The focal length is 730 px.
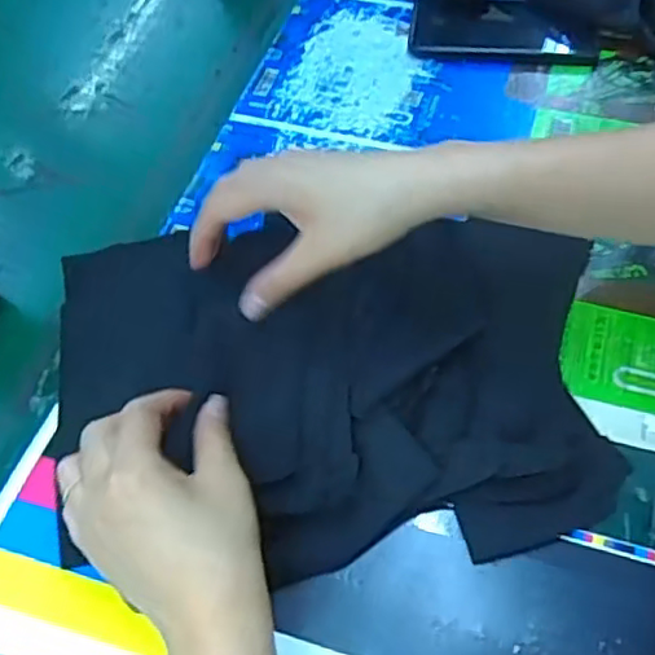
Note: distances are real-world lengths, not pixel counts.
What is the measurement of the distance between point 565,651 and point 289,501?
16.0cm

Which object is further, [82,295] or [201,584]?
[82,295]

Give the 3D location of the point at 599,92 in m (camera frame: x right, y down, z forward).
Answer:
(0.224, -0.193, 0.567)

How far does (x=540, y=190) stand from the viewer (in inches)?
15.11

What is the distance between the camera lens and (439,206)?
1.258 feet

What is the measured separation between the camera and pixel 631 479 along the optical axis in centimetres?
41.5

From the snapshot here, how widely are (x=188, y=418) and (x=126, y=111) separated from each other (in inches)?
12.76

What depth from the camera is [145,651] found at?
40.3 centimetres

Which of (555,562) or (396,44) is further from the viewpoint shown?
(396,44)

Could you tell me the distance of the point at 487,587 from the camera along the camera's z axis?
0.394m

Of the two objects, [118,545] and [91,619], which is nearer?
[118,545]

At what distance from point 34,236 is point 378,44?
32.2cm

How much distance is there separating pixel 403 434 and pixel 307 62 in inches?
14.08

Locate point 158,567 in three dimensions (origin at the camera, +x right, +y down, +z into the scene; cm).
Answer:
(-7.3, 10.5, 33.9)

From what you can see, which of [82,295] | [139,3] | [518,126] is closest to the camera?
[82,295]

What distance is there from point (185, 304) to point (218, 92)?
242mm

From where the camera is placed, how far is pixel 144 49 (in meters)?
0.651

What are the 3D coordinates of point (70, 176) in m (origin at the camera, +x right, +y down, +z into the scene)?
(-0.204, -0.123, 0.600)

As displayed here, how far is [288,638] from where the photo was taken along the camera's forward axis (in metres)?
0.394

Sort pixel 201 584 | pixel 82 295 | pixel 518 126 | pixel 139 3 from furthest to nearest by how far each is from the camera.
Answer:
pixel 139 3
pixel 518 126
pixel 82 295
pixel 201 584

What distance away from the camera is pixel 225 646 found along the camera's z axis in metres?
0.320

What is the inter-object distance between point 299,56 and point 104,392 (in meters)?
0.336

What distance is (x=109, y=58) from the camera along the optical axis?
0.650 meters
